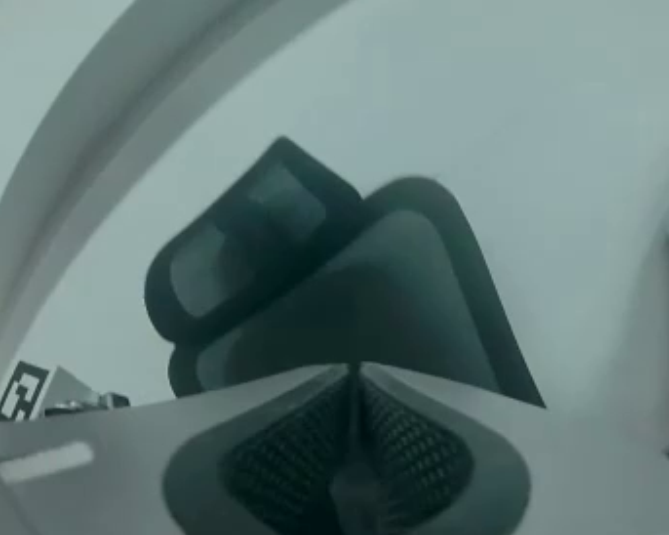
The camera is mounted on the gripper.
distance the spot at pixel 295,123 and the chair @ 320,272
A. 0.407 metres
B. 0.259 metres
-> B. 0.259 metres
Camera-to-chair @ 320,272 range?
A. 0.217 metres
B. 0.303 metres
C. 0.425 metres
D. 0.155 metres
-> C. 0.425 metres
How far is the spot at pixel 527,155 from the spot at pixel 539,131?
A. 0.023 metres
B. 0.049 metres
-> B. 0.049 metres
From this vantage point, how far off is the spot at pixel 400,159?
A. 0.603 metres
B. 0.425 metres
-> B. 0.425 metres
